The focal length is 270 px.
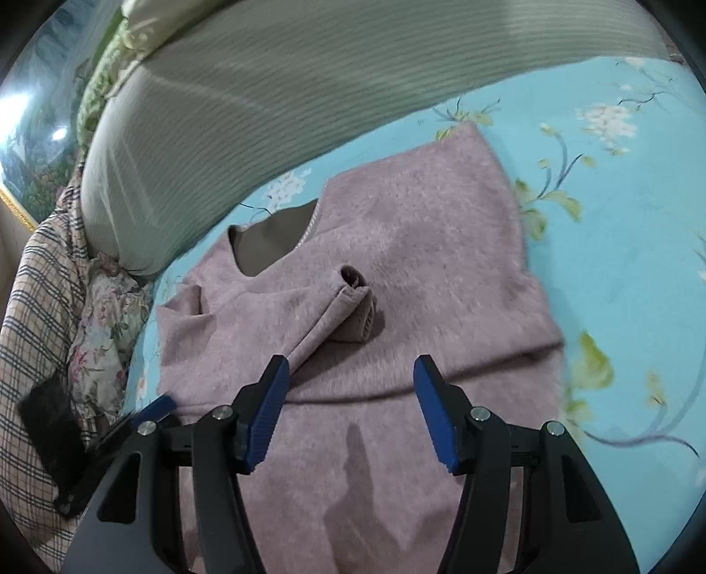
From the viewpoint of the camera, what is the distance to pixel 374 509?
0.12 meters

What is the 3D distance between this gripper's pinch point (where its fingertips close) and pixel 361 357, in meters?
0.05

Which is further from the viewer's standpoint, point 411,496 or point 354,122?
point 354,122

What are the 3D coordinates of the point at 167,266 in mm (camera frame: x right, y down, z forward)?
(-434, -69, 542)

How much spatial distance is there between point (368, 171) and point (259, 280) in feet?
0.51

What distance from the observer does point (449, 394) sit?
0.287ft

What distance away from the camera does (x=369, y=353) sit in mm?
174

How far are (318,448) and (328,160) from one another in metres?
0.32

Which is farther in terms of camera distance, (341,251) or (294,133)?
(294,133)

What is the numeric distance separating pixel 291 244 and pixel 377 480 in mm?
228

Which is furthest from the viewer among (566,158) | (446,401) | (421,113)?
(421,113)

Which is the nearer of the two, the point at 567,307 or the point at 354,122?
the point at 567,307

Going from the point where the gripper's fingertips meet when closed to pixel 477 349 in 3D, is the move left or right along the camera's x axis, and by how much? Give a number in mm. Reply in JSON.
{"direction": "right", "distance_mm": 63}

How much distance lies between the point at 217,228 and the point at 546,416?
510 millimetres

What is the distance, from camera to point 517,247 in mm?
133

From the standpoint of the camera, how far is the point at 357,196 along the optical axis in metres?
0.25

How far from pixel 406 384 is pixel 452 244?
9.1cm

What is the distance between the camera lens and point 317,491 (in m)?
0.15

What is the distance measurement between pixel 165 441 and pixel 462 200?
204mm

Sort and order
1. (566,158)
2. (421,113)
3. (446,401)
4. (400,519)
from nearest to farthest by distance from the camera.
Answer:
(446,401) → (400,519) → (566,158) → (421,113)

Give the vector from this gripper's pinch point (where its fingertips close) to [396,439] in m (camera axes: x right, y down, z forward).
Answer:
(0.025, 0.047, 0.014)

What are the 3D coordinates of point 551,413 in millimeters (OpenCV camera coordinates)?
(95, 56, 96)

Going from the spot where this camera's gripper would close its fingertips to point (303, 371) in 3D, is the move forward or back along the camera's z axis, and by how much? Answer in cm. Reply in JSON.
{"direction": "forward", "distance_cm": 6.8}

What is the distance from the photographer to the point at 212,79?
0.779ft

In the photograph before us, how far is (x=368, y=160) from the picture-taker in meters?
0.29

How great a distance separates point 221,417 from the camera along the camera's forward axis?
2.79 inches

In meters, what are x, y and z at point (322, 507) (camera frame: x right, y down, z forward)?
(-0.019, 0.141, 0.143)
